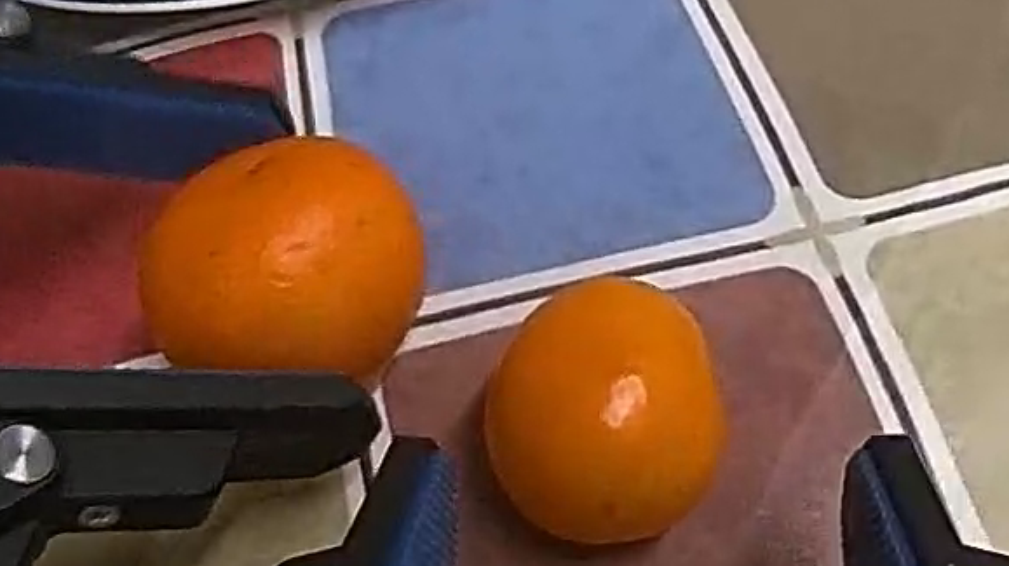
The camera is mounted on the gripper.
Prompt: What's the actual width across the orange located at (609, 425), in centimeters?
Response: Close to 3.0 centimeters.

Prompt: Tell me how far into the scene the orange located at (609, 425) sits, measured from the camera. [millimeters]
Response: About 124 millimeters.

